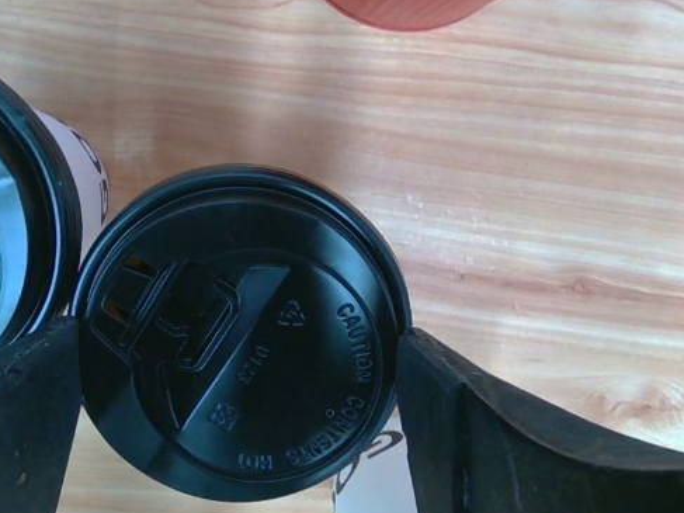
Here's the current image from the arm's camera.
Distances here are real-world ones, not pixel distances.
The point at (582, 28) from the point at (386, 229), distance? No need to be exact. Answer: It's about 12 centimeters.
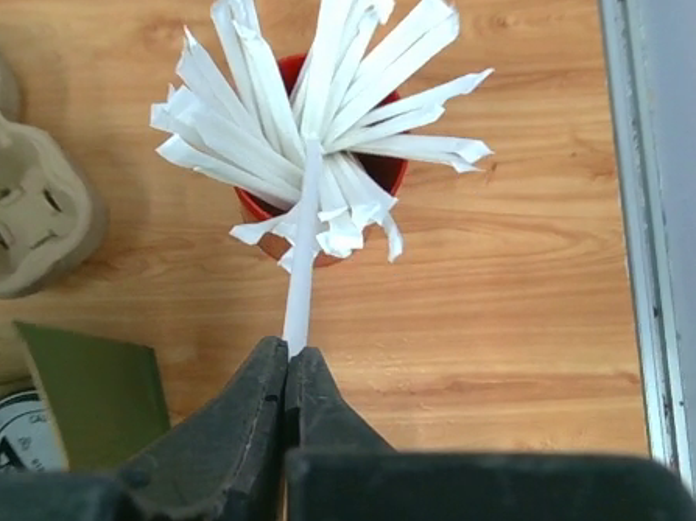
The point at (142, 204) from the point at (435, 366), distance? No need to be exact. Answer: It's about 26 centimeters.
